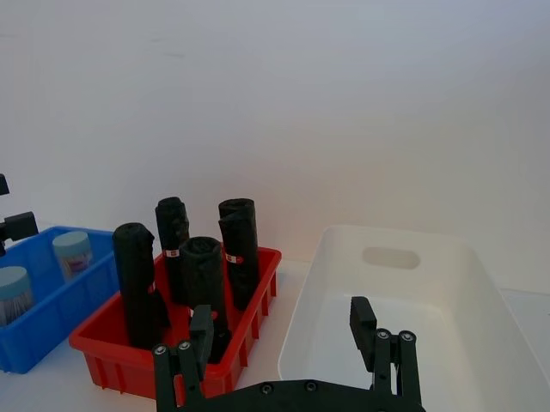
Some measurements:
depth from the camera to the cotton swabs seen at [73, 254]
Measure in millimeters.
515 millimeters
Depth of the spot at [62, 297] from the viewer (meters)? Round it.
0.42 meters
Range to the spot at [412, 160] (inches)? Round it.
20 inches
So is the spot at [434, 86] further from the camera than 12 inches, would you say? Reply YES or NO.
YES
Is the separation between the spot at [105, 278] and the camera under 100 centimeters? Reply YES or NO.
YES
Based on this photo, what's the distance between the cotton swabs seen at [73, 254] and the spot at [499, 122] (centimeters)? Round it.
64 centimeters
